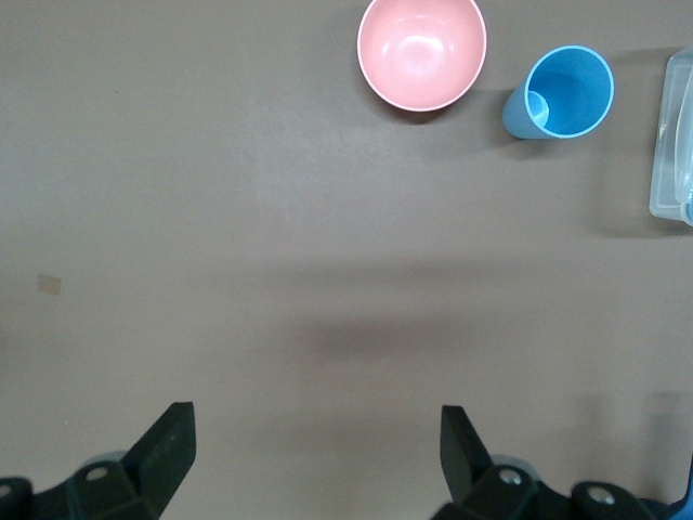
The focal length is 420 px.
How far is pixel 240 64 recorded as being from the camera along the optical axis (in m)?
0.494

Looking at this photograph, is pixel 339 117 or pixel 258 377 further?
pixel 258 377

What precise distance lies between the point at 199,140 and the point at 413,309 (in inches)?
13.23

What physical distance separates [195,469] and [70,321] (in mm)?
261

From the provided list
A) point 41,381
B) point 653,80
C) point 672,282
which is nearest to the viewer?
point 653,80

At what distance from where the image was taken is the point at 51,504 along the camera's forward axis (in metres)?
0.100

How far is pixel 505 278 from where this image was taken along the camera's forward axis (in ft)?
1.715

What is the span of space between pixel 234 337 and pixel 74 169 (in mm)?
289

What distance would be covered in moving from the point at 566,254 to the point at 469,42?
0.275m

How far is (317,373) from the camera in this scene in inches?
21.57

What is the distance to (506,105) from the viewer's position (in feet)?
1.565

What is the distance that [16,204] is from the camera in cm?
52.6

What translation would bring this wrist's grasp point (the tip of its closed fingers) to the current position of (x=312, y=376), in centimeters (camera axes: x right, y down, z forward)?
(-3.8, 9.0, 38.5)

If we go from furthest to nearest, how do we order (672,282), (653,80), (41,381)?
(41,381), (672,282), (653,80)

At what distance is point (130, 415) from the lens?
56.5 cm

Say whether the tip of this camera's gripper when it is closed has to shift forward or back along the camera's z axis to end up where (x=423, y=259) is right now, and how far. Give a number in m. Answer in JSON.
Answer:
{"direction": "forward", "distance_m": 0.358}

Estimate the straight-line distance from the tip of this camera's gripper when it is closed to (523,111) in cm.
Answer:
37.2

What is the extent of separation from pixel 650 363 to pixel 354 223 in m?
0.420

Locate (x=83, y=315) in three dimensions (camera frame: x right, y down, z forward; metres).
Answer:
(-0.348, 0.071, 0.545)

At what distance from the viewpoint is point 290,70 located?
19.43 inches

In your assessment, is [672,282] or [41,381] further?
[41,381]

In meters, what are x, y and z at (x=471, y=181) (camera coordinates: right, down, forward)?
(0.148, -0.097, 0.507)

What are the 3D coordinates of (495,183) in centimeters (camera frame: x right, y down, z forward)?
(17.7, -9.5, 50.6)

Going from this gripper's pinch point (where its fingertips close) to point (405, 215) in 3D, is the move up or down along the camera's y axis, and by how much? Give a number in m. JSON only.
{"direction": "up", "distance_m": 0.117}

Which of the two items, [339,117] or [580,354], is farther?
[580,354]

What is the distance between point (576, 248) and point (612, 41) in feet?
0.792

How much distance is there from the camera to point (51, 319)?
548 millimetres
